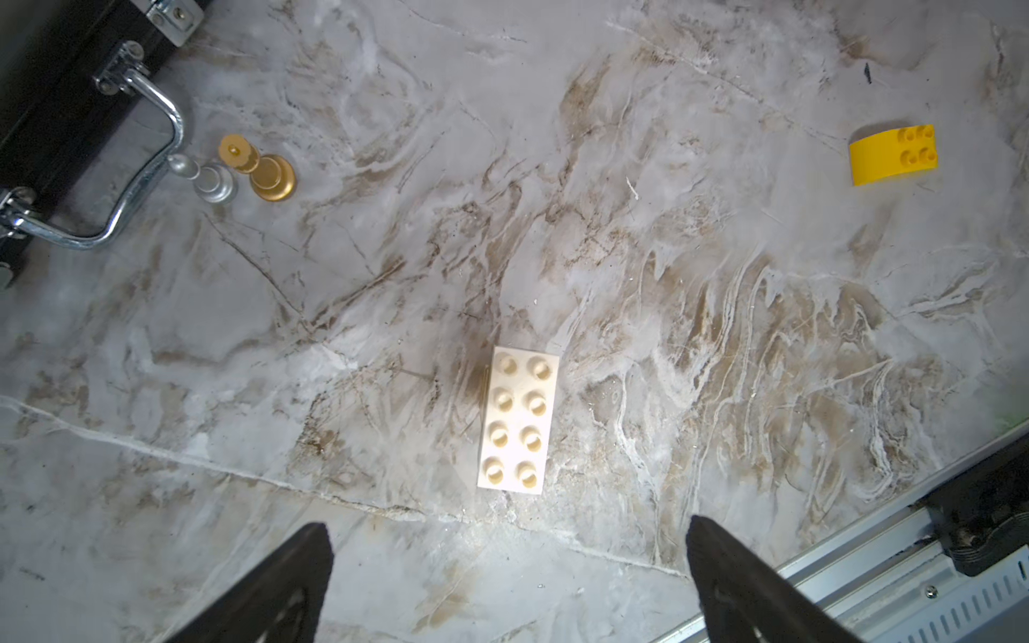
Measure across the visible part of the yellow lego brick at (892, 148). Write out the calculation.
Real span ≈ 3.2 cm
Endpoints: (888, 131), (898, 174)
Span in the image = sqrt((898 - 888)^2 + (174 - 131)^2) = 44 px
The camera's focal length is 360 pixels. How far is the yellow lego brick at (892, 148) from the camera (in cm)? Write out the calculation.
Depth = focal length * real span / span in the image = 360 * 3.2 / 44 = 26.2 cm
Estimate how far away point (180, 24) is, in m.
0.230
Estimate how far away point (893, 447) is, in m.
0.299
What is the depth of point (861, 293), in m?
0.295
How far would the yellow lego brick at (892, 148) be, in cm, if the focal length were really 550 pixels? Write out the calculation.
Depth = focal length * real span / span in the image = 550 * 3.2 / 44 = 40.0 cm
